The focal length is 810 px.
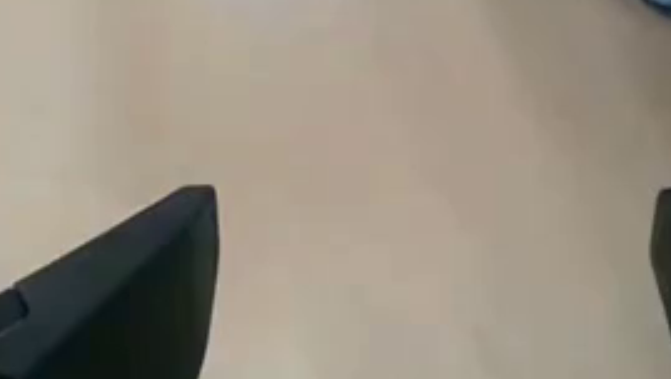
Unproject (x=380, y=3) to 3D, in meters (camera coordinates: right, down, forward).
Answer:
(0.017, -0.070, 0.300)

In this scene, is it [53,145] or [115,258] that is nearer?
[115,258]

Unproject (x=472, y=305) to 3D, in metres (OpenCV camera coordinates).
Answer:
(0.040, 0.033, 0.242)

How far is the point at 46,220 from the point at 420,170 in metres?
0.115

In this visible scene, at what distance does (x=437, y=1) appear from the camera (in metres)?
0.303

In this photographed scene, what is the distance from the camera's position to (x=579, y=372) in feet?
0.766

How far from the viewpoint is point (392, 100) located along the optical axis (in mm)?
278

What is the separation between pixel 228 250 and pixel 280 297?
0.022 m

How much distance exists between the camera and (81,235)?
23.8 centimetres

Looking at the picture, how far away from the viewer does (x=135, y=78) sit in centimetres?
27.3

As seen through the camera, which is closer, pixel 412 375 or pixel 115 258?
pixel 115 258

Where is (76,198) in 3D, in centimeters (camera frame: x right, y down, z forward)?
(-7.8, 0.2, 24.9)

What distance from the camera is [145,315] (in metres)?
0.081

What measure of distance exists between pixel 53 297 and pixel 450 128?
0.212m

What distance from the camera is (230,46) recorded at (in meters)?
0.285

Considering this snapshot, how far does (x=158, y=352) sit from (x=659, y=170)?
22.8cm

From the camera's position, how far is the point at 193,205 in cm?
9.7

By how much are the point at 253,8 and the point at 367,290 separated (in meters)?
0.115

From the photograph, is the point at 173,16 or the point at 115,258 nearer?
the point at 115,258

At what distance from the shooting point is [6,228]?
9.50 inches

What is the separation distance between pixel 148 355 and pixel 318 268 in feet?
0.538
